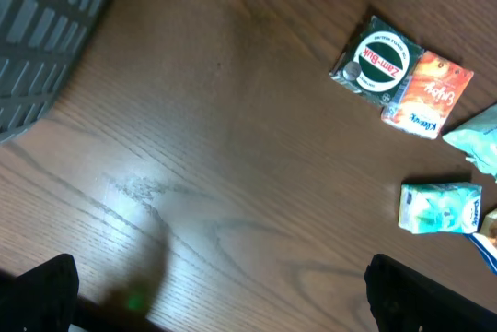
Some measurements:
If something struck the orange packet near [416, 112] on its right as seen in the photo, would the orange packet near [416, 112] move toward the middle or the edge of the frame? Answer: The middle.
If the two vertical halves of the frame changed places, would the orange packet near [416, 112] be found to the left of the centre line? Answer: Yes.
